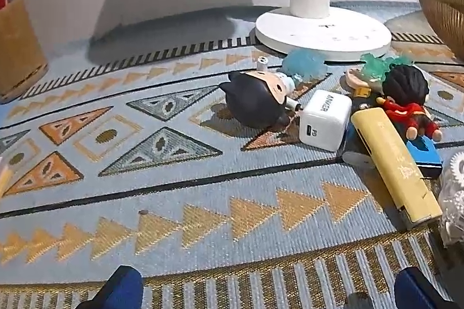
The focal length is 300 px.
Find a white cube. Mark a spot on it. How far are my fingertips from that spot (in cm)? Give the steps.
Where the fingertips would meet: at (266, 260), depth: about 13.1 cm
White cube: at (325, 116), depth: about 17.3 cm
Ahead = object depth - fingertip depth = 17.3 - 13.1 = 4.2 cm
Right of the fingertips: about 3.5 cm
Down from the fingertips: about -7.3 cm
Straight-line distance = sqrt(ahead^2 + right^2 + down^2) = sqrt(4.2^2 + 3.5^2 + (-7.3)^2) = 9.1 cm
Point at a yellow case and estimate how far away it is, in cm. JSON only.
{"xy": [393, 161], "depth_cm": 15.8}
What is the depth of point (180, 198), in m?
0.168
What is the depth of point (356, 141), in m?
0.181
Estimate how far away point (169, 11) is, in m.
0.353
